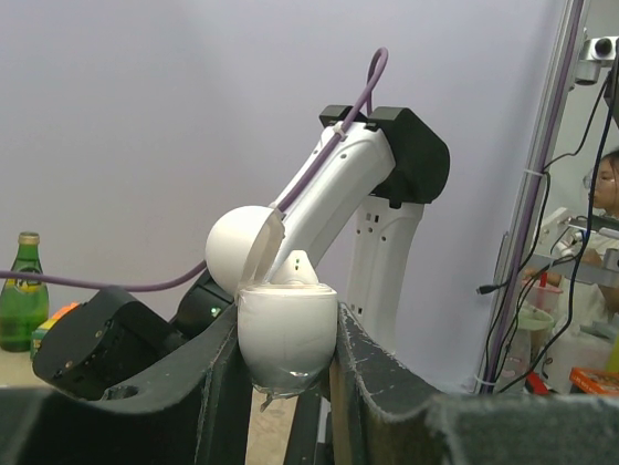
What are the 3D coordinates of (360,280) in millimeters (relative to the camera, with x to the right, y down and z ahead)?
(57, 53, 475)

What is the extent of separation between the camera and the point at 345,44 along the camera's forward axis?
75.3cm

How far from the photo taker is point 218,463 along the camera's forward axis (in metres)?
0.08

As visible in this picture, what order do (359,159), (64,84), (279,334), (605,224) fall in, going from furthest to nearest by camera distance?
1. (64,84)
2. (605,224)
3. (359,159)
4. (279,334)

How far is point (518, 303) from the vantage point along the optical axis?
0.75 metres

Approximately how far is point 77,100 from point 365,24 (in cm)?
54.4

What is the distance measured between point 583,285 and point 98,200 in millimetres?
940

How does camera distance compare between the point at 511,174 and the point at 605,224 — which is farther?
the point at 511,174

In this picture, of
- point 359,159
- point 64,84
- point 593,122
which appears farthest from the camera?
point 64,84

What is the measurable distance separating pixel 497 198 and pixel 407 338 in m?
0.30

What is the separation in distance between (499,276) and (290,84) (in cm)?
50.5

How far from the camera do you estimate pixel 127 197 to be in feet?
2.70

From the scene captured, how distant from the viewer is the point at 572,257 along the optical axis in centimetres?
74.0

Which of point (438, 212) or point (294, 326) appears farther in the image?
point (438, 212)

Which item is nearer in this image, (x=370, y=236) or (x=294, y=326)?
(x=294, y=326)

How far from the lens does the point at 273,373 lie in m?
0.10

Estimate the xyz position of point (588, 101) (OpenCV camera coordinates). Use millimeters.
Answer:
(471, -221, 717)

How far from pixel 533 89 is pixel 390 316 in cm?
51.3

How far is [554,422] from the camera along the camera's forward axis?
0.03m

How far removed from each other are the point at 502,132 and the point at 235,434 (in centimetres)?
76.9

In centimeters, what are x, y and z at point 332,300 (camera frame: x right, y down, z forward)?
(0.6, 1.7, 10.9)

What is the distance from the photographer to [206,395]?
7.5 cm

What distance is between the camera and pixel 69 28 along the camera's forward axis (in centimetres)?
79.3
